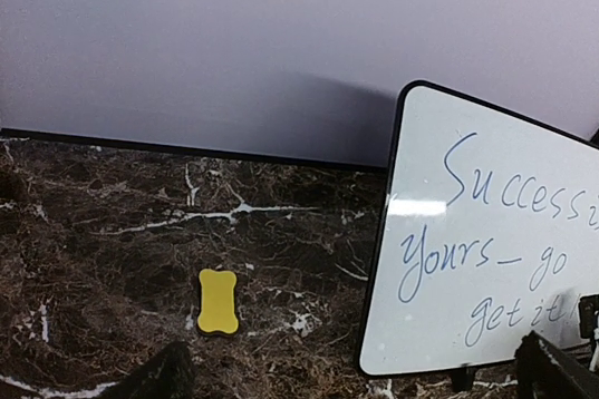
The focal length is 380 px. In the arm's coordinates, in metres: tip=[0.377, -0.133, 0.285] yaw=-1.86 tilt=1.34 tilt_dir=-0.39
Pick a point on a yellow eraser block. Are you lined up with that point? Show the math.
Yellow eraser block: pixel (216, 317)
Spot straight below the gripper: below the picture
Error right in the picture ~ -0.034 m
Error up in the picture ~ 0.128 m
Picture right, in the arm's axes = (cos(yaw), sin(yaw)) = (cos(-1.86), sin(-1.86)) = (-0.285, -0.958)
Picture up, in the arm's axes = (-sin(yaw), cos(yaw)) = (0.958, -0.285)
Move = error right * picture right + error up * picture up = -0.034 * (-0.285, -0.958) + 0.128 * (0.958, -0.285) = (0.132, -0.004) m
New position = tip + move = (0.377, -0.133) + (0.132, -0.004) = (0.509, -0.137) m
Distance to move = sqrt(0.132**2 + (-0.004)**2) = 0.132 m
Lined up (within 0.02 m)? 0.132 >= 0.02, so no
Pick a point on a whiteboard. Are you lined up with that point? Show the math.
Whiteboard: pixel (499, 230)
Spot straight below the gripper: below the picture
Error right in the picture ~ 0.219 m
Error up in the picture ~ 0.213 m
Picture right, in the arm's axes = (cos(yaw), sin(yaw)) = (cos(-1.86), sin(-1.86)) = (-0.285, -0.958)
Picture up, in the arm's axes = (-sin(yaw), cos(yaw)) = (0.958, -0.285)
Move = error right * picture right + error up * picture up = 0.219 * (-0.285, -0.958) + 0.213 * (0.958, -0.285) = (0.142, -0.271) m
New position = tip + move = (0.377, -0.133) + (0.142, -0.271) = (0.519, -0.404) m
Distance to move = sqrt(0.142**2 + (-0.271)**2) = 0.306 m
Lined up (within 0.02 m)? 0.306 >= 0.02, so no
